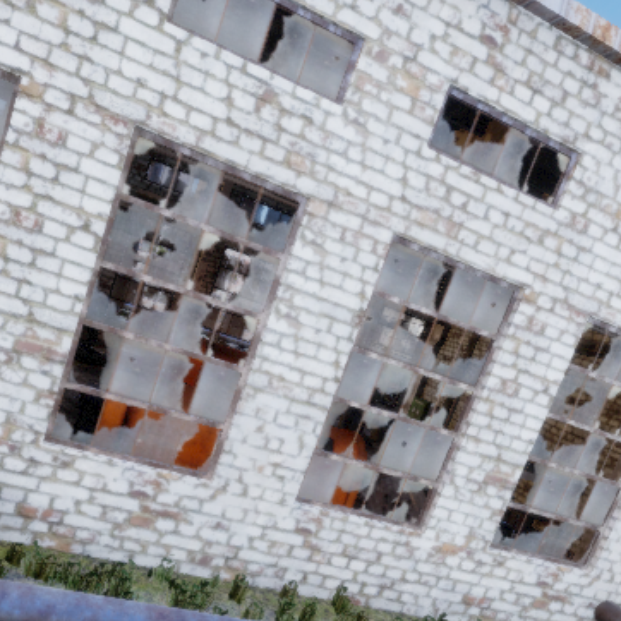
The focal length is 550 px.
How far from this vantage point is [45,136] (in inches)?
316

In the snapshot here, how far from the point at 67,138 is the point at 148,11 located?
6.96ft

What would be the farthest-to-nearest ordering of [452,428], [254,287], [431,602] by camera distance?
[254,287], [452,428], [431,602]

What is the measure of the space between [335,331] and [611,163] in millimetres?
6027

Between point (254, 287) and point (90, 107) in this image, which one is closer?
point (90, 107)

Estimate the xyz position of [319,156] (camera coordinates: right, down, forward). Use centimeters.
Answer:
(10, -238, 930)

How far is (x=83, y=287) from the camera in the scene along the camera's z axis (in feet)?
27.3

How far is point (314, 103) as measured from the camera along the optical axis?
920 centimetres

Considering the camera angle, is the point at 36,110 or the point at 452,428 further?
the point at 452,428

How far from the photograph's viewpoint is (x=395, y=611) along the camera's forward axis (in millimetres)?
10695

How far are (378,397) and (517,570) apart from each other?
3921 cm

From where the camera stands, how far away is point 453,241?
10.2 meters

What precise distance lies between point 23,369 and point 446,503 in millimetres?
8198

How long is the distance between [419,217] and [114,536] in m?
7.63

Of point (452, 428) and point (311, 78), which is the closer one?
point (311, 78)

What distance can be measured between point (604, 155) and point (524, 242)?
2152 mm

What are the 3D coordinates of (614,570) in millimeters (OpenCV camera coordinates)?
(6880, 5970, 12341)

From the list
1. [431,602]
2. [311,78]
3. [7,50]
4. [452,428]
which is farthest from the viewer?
[452,428]

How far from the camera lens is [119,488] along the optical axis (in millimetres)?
8758

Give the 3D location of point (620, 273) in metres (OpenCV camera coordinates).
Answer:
(5.95, -0.60, 11.38)

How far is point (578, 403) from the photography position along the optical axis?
21.0 metres

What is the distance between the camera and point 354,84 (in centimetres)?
937

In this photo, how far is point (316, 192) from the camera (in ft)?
30.7
